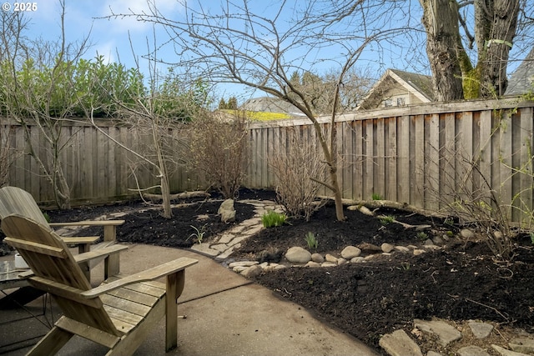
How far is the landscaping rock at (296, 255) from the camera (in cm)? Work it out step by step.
Edges: (284, 255), (311, 255)
Physical size ≈ 27.5 cm
Size in the image = 311 - 284 = 27 px
Focal length ≈ 350 px
Depth = focal length × physical size / size in the image = 350 × 27.5 / 27 = 356.5 cm
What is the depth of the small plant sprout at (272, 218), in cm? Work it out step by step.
Edges: (261, 219), (287, 219)
Physical size ≈ 33.3 cm
Size in the image = 287 - 261 = 26 px
Depth = focal length × physical size / size in the image = 350 × 33.3 / 26 = 448.3 cm
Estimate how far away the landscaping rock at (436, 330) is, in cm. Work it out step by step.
Edges: (415, 319), (450, 342)
Physical size ≈ 27.1 cm
Size in the image = √((450 - 415)² + (342 - 319)²) = 42 px
Depth = focal length × physical size / size in the image = 350 × 27.1 / 42 = 225.8 cm
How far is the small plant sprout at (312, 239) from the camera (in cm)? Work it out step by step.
Edges: (309, 231), (315, 250)
Physical size ≈ 20.9 cm
Size in the image = √((315 - 309)² + (250 - 231)²) = 20 px
Depth = focal length × physical size / size in the image = 350 × 20.9 / 20 = 365.7 cm
